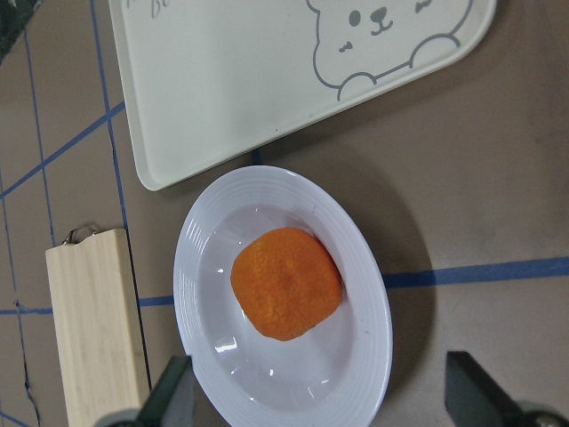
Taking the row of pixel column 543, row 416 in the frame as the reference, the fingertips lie above it.
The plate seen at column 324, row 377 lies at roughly 30 centimetres from the camera.
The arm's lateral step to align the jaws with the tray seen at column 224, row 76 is 7 centimetres to the left.
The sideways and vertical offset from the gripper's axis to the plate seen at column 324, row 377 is 2 centimetres to the right and 8 centimetres down.
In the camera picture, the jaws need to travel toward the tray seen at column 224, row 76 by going up.
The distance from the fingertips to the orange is 10 centimetres.
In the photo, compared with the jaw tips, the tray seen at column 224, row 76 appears higher.
